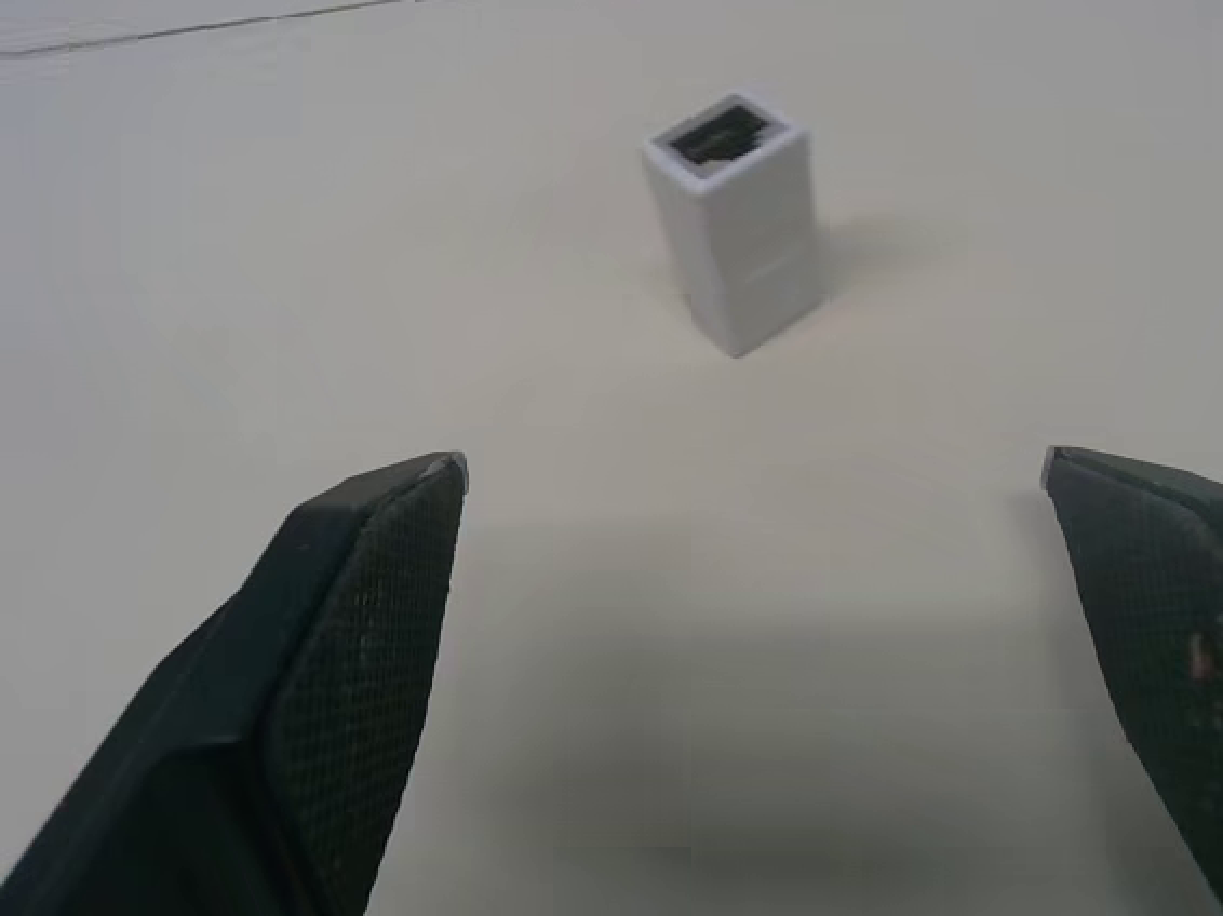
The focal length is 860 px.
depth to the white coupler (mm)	120
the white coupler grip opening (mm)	23
